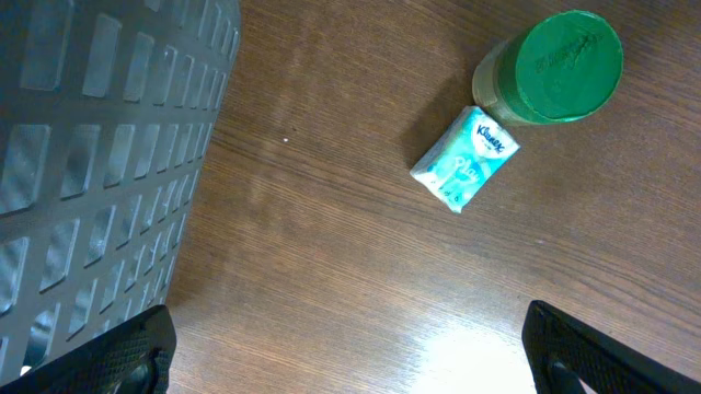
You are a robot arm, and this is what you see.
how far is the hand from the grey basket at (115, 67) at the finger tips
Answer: It measures 11.5 cm.
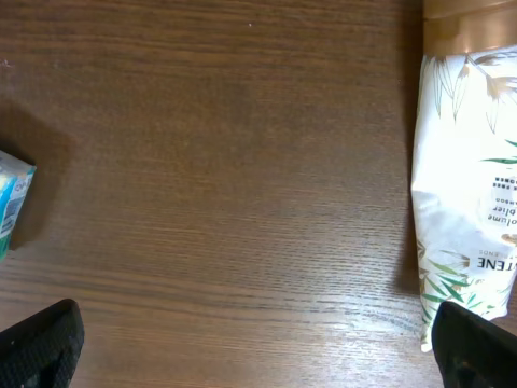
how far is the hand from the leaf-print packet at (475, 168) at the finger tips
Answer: It measures 15.5 cm.
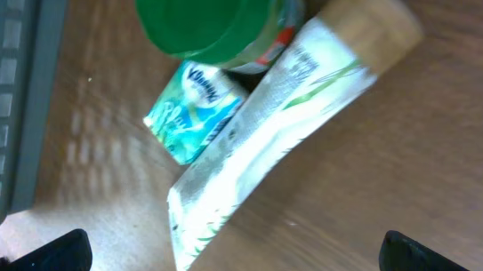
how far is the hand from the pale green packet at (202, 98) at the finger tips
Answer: It measures 12.4 cm.
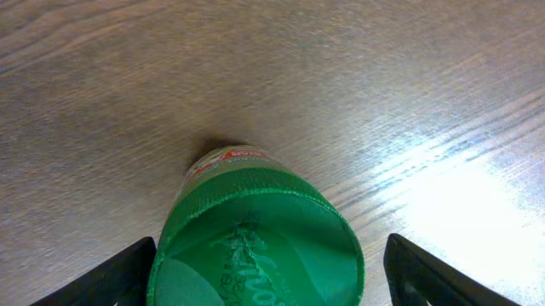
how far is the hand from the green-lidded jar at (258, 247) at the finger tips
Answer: It measures 1.2 cm.
